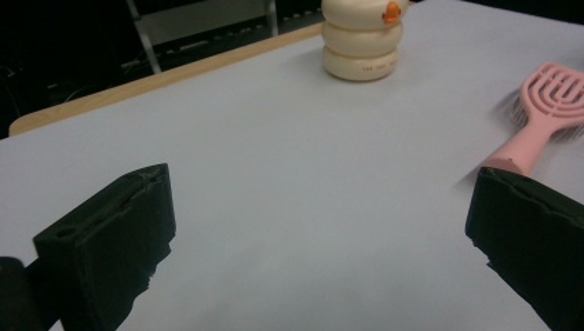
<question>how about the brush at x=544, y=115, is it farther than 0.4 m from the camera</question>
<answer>no</answer>
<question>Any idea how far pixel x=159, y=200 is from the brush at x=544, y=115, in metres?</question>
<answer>0.341</answer>
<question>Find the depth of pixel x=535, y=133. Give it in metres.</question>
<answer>0.259</answer>
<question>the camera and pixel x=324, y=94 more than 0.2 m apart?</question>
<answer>yes</answer>
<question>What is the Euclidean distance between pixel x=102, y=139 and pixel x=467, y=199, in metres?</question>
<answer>0.369</answer>
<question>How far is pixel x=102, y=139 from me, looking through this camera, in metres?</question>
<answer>0.332</answer>
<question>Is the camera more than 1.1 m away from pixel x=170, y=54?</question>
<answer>yes</answer>
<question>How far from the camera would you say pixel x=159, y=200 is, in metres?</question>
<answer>0.079</answer>
